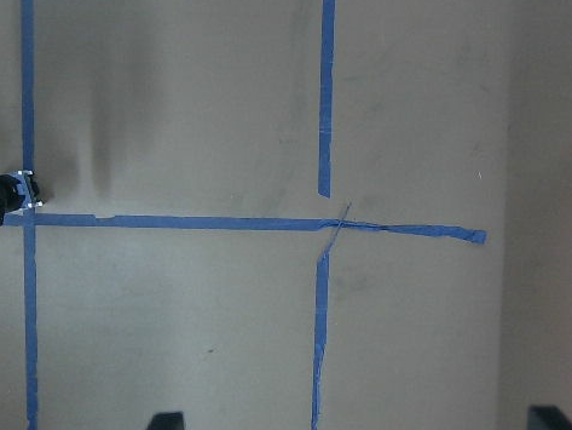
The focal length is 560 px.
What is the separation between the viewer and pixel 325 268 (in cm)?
46.3

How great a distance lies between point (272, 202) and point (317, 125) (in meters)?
0.072

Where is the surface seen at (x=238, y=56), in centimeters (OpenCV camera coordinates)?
(-3.7, -12.6, 45.2)

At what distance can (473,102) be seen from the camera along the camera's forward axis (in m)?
0.448

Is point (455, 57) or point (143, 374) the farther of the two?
point (143, 374)

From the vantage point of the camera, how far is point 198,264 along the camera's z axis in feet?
1.529

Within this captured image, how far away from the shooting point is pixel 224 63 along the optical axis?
1.484 ft

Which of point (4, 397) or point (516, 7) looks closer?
point (516, 7)

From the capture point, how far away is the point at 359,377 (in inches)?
18.45

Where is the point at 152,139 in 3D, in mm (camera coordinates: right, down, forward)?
(-107, -61, 459)

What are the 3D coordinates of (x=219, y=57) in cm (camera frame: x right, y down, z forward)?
(-5.3, -12.6, 45.2)

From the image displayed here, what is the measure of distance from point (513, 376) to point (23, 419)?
415 millimetres

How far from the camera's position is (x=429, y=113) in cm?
45.0

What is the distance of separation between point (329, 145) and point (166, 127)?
13.2 cm

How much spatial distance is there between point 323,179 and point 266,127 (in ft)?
0.204

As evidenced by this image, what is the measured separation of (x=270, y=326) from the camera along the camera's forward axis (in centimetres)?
46.8

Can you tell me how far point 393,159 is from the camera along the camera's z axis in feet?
1.488

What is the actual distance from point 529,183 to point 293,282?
210 millimetres

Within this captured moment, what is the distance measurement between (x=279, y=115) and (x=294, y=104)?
15 millimetres

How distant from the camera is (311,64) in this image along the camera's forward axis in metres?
0.450
